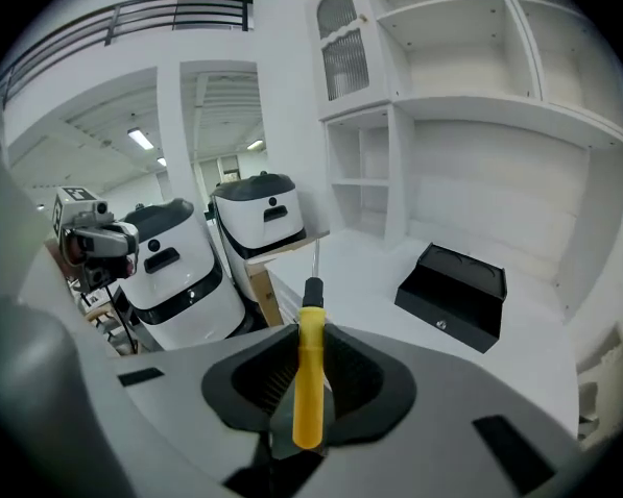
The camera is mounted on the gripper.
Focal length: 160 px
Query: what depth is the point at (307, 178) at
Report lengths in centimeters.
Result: Its depth is about 110.3 cm.
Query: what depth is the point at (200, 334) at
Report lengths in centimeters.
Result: Its depth is about 69.4 cm.
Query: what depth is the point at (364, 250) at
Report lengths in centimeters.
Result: Its depth is about 57.8 cm.
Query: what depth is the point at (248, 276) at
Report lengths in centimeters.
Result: Its depth is about 69.1 cm.
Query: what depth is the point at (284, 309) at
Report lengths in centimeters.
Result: Its depth is about 62.0 cm.
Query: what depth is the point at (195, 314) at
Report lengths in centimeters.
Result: Its depth is about 66.6 cm.
